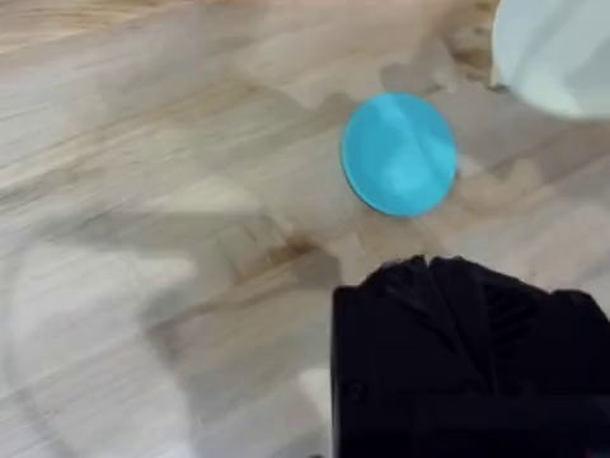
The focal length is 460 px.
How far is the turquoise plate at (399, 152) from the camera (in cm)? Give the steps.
Real span ≈ 11.3 cm
Edges: (399, 93), (399, 215)
Span in pixels = 215 - 93 = 122 px
Distance from the camera = focal length · real span / span in pixels = 460 · 11.3 / 122 = 42.6 cm
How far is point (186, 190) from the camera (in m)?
0.371
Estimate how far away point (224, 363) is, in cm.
37.1
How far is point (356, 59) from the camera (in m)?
0.425
